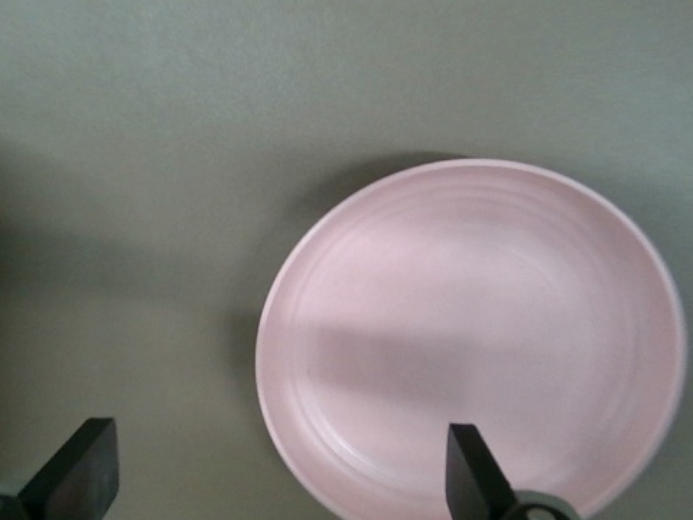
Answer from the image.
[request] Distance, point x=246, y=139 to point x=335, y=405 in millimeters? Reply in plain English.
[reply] 144 mm or so.
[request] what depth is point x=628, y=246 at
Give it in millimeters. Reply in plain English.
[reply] Estimated at 272 mm.
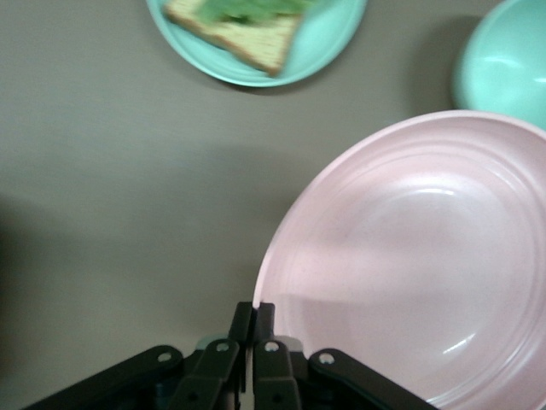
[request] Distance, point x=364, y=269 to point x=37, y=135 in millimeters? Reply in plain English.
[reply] 337 mm or so.
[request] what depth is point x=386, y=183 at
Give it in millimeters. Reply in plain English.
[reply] Estimated at 167 mm.
